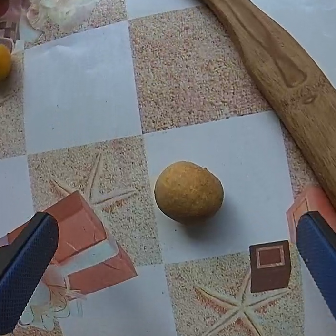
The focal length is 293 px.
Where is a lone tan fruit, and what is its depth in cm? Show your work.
Position in the image: (188, 192)
Endpoints: (157, 178), (220, 209)
Apparent size = √((220 − 157)² + (209 − 178)²) = 70 px
Actual size ≈ 2.8 cm
Distance from the camera = focal length × actual size ÷ apparent size = 293 × 2.8 ÷ 70 = 11.7 cm
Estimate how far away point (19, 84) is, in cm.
15.1
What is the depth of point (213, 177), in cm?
11.6
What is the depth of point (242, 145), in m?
0.135
